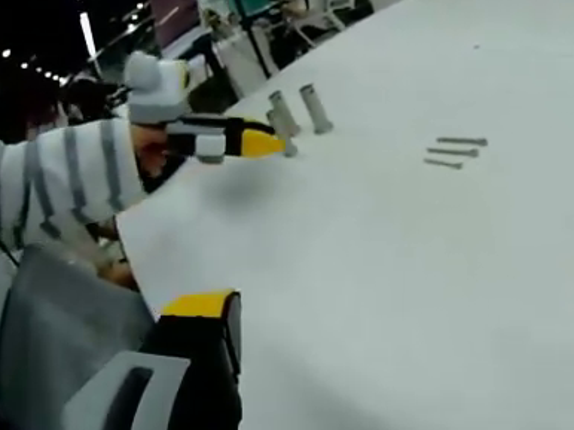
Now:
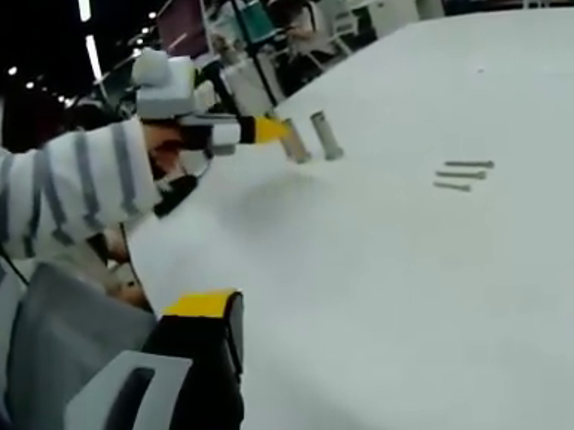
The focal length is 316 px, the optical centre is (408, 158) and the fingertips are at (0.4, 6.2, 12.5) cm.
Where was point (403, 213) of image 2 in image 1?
[393, 191]
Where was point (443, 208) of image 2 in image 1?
[435, 186]
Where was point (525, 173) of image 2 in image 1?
[520, 152]
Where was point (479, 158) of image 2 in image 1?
[473, 135]
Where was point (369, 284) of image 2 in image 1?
[357, 266]
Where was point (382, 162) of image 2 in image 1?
[373, 137]
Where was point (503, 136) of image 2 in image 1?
[499, 113]
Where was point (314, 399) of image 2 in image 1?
[307, 387]
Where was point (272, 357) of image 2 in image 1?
[264, 343]
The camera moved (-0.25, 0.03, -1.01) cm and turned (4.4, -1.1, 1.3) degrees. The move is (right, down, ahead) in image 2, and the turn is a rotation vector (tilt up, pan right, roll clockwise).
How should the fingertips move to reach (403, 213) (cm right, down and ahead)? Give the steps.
Same point in image 1: (393, 191)
Lens distortion: small
Without the rotation = (393, 191) rotated by (-4.4, 1.1, -1.3) degrees = (400, 216)
Shift in x = 400 - 403 = -3 px, too small to triangulate
Estimated depth: about 29.4 cm
Right of the camera = (x - centre x) * depth / focal length = (403 - 408) * 29.4 / 316 = -0.5 cm
Down from the camera = (y - centre y) * depth / focal length = (213 - 158) * 29.4 / 316 = 5.1 cm
Offset = (right, down, depth) - fingertips = (-0.5, 5.1, 29.4) - (0.4, 6.2, 12.5) = (-0.9, -1.1, 16.9) cm
Would the fingertips close on that exact spot? no
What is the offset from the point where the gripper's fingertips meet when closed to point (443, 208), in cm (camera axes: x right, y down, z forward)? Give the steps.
Same point in image 1: (435, 186)
Lens distortion: small
Without the rotation = (435, 186) rotated by (-4.4, 1.1, -1.3) degrees = (442, 210)
Shift in y = 210 - 208 = 2 px, too small to triangulate
Estimated depth: about 28.5 cm
Right of the camera = (x - centre x) * depth / focal length = (443 - 408) * 28.5 / 316 = 3.2 cm
Down from the camera = (y - centre y) * depth / focal length = (208 - 158) * 28.5 / 316 = 4.5 cm
Offset = (right, down, depth) - fingertips = (3.2, 4.5, 28.5) - (0.4, 6.2, 12.5) = (2.8, -1.7, 16.0) cm
Would the fingertips close on that exact spot? no
